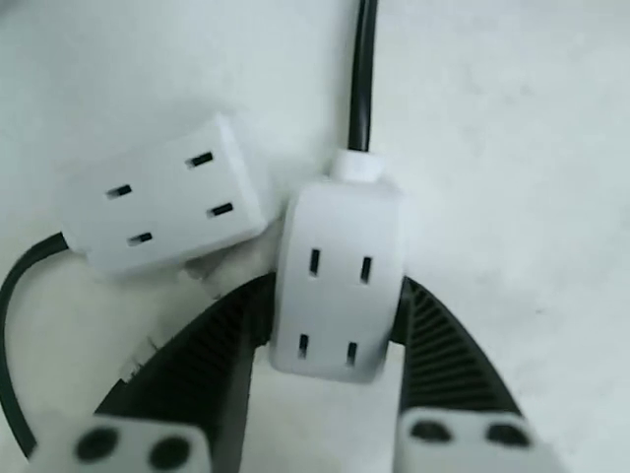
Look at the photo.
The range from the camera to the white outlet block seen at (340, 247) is 11 cm.
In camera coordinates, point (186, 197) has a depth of 11 cm.
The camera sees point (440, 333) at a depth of 10 cm.
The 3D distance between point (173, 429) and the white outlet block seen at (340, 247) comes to 6 cm.
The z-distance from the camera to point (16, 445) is 18 cm.
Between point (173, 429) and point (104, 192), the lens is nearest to point (173, 429).
